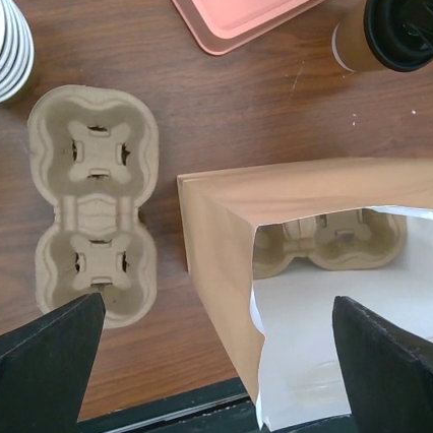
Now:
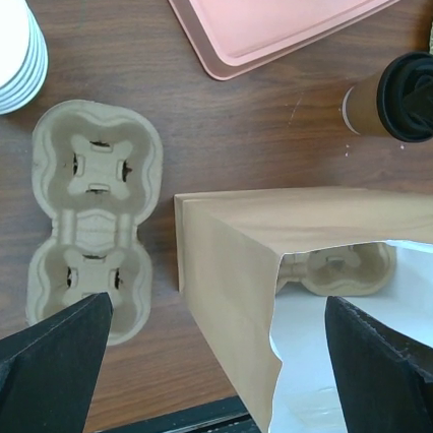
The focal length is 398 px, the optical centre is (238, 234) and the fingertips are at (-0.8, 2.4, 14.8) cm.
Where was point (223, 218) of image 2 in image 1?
[210, 194]
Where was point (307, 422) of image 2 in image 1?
[302, 396]
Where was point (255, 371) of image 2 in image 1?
[247, 347]
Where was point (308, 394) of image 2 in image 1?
[306, 369]
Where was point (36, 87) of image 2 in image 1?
[23, 75]
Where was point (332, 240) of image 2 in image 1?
[317, 209]
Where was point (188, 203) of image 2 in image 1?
[186, 183]
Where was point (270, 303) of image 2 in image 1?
[250, 276]
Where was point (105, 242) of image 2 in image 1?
[107, 226]
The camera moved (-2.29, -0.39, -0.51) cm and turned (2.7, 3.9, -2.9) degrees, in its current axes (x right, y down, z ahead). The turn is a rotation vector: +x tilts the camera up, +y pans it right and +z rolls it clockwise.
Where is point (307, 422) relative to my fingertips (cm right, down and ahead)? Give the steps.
In image 1: (302, 396)
Lens distortion: small
Without the rotation = (302, 396) rotated by (-2.7, -3.9, 2.9) degrees = (267, 419)
Parallax in x = 267 - 307 = -40 px
Pixels from centre = 267 - 238 = 29 px
Depth = (focal length × move right - pixels from centre × move ahead) / parallax = (398 × (-2.29) - 29 × (-0.51)) / (-40) = (-911.42 - (-14.79)) / (-40) = -896.63 / (-40) = 22.4 cm
Right of the camera = (x - centre x) × depth / focal length = (307 - 238) × 22.4 / 398 = 3.9 cm
Down from the camera = (y - centre y) × depth / focal length = (422 - 234) × 22.4 / 398 = 10.6 cm
From the fingertips = (right, down, depth) - fingertips = (3.9, 10.6, 22.4) - (-0.8, 2.4, 14.8) = (4.7, 8.2, 7.6) cm
If I closed now, would that point be between the fingertips? no
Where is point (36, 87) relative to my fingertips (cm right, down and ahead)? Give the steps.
In image 1: (23, 75)
Lens distortion: small
Without the rotation = (23, 75) rotated by (-2.7, -3.9, 2.9) degrees = (-1, 79)
Parallax in x = -1 - 36 = -37 px
Pixels from centre = -1 - 238 = -239 px
Depth = (focal length × move right - pixels from centre × move ahead) / parallax = (398 × (-2.29) - (-239) × (-0.51)) / (-37) = (-911.42 - 121.89) / (-37) = -1033.31 / (-37) = 27.9 cm
Right of the camera ≈ -14.4 cm
Down from the camera ≈ -10.3 cm
From the fingertips = (right, down, depth) - fingertips = (-14.4, -10.3, 27.9) - (-0.8, 2.4, 14.8) = (-13.6, -12.7, 13.1) cm
If I closed now, would that point be between the fingertips? no
